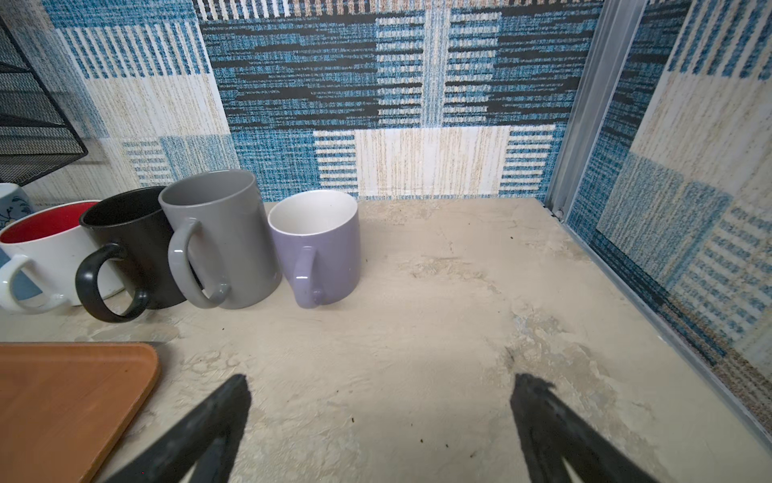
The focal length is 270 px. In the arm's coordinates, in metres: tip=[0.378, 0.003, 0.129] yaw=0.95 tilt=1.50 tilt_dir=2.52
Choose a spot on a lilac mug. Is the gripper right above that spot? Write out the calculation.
Lilac mug: pixel (320, 246)
Spot straight below the gripper: below the picture
Error right in the picture ≈ -0.052 m
Error up in the picture ≈ 0.146 m
Picture right, in the arm's axes = (cos(yaw), sin(yaw)) = (cos(0.95), sin(0.95)) = (0.582, 0.813)
Picture up, in the arm's axes = (-sin(yaw), cos(yaw)) = (-0.813, 0.582)
Move = error right * picture right + error up * picture up = -0.052 * (0.582, 0.813) + 0.146 * (-0.813, 0.582) = (-0.149, 0.043) m
New position = tip + move = (0.378, 0.003) + (-0.149, 0.043) = (0.229, 0.046) m
Distance to move = sqrt((-0.149)^2 + 0.043^2) = 0.155 m
Lined up (within 0.02 m)? 0.155 >= 0.02, so no
